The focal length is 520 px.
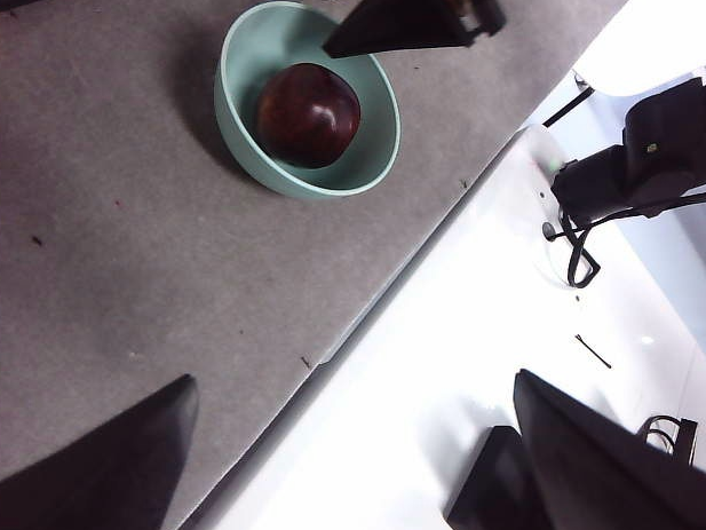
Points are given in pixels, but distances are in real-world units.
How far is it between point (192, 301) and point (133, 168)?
80 mm

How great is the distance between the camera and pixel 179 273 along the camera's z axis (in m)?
0.29

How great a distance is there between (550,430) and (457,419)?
294 millimetres

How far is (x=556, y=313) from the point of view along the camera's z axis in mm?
475

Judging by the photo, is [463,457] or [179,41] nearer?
[179,41]

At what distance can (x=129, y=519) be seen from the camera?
0.306 feet

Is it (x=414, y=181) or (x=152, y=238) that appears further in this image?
(x=414, y=181)

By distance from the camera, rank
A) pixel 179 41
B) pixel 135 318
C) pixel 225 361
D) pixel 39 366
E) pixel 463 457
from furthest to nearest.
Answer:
pixel 463 457 > pixel 179 41 > pixel 225 361 > pixel 135 318 > pixel 39 366

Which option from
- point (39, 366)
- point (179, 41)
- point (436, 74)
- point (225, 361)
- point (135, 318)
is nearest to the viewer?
point (39, 366)

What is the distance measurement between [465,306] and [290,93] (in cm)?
21.5

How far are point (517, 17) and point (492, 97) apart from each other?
0.426 ft

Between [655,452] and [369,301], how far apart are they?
27.9cm

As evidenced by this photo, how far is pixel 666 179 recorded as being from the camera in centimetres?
42.2

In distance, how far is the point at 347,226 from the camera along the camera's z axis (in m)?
0.36

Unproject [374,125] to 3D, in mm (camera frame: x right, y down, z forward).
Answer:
(15, -93, 346)

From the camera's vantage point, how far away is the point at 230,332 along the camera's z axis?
29.9 centimetres

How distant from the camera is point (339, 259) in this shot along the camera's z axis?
355 mm

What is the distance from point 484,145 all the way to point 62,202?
34.9 centimetres

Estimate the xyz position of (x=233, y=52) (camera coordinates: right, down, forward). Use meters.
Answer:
(-0.069, -0.123, 0.302)

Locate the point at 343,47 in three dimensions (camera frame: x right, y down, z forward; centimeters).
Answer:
(-0.6, -13.3, 31.8)

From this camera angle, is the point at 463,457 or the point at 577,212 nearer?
the point at 463,457

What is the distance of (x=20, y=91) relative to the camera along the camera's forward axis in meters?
0.27

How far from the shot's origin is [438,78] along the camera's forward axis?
460 millimetres
